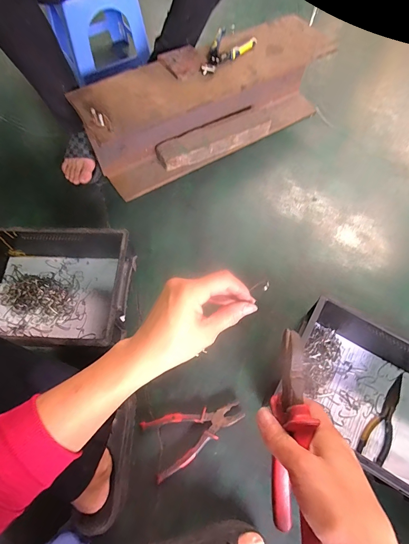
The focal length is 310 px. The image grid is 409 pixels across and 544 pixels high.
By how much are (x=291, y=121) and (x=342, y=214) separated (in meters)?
0.409

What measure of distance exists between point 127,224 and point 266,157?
466 mm

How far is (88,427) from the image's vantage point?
10.81 inches

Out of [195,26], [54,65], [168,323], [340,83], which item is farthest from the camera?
[340,83]

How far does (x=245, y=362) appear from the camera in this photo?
65.9 centimetres

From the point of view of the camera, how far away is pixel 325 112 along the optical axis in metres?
1.011

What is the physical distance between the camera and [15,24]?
61.7 centimetres

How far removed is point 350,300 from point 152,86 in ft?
2.332

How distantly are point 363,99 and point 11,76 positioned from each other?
1.278m

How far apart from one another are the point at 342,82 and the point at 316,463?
1263mm

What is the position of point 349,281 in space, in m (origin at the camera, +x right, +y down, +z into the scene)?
(0.353, 0.024, 0.752)

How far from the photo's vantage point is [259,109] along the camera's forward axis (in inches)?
39.31

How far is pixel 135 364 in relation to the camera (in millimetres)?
268

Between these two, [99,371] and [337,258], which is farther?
[337,258]

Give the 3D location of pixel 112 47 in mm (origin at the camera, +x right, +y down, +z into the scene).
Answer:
(-353, -863, 1183)

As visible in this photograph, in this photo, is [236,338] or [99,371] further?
[236,338]

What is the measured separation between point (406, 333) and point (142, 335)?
0.668 metres

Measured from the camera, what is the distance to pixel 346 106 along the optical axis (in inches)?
40.37

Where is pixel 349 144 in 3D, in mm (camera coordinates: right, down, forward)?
(453, -397, 961)

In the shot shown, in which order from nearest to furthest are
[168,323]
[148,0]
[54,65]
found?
[168,323] → [54,65] → [148,0]

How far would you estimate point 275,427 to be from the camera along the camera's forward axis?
24.8 centimetres

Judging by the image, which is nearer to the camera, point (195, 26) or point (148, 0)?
point (195, 26)

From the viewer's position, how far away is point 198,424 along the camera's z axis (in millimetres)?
608
